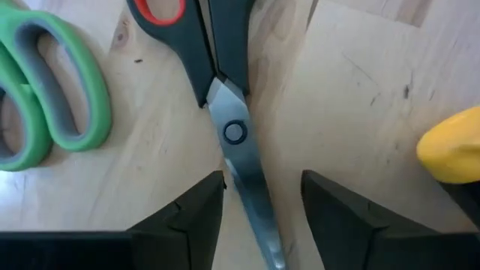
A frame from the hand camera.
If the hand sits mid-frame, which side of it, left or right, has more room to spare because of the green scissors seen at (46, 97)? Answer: Right
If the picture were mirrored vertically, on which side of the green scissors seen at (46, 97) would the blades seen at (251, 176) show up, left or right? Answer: Right
